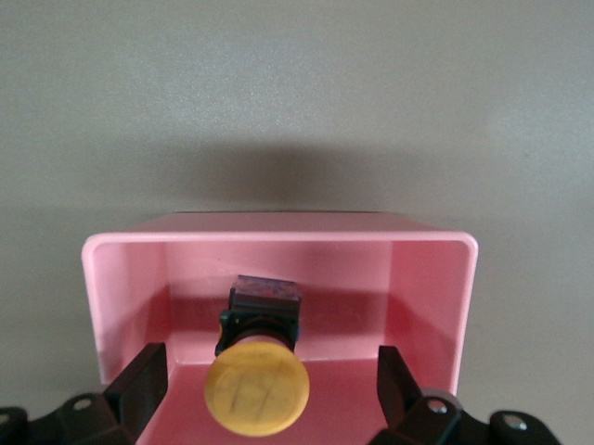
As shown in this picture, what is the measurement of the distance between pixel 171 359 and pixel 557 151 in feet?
0.834

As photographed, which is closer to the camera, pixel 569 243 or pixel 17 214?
pixel 17 214

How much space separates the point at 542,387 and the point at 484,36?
230mm

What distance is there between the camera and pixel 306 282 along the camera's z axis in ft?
0.685

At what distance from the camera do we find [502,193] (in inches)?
8.24

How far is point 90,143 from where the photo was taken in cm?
18.1

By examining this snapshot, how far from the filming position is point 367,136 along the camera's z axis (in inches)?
7.63

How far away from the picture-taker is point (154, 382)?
0.447 feet

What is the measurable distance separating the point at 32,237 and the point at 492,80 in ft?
0.859

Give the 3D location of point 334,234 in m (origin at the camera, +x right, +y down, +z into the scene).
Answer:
(0.013, 0.004, 0.133)

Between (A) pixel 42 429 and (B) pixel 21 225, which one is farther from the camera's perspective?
(B) pixel 21 225

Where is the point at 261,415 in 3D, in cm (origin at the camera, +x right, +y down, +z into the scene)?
(-1.4, 7.1, 13.1)

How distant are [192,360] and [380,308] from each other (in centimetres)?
11.7

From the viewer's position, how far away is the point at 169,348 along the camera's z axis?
0.203 meters

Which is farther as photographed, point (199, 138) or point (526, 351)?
point (526, 351)

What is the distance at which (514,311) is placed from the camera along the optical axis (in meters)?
0.229

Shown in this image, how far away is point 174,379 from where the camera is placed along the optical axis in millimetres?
204

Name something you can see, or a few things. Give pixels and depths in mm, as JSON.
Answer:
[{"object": "orange-yellow button", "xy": [256, 391], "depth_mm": 129}, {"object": "pink bin", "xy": [279, 237], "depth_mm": 131}]
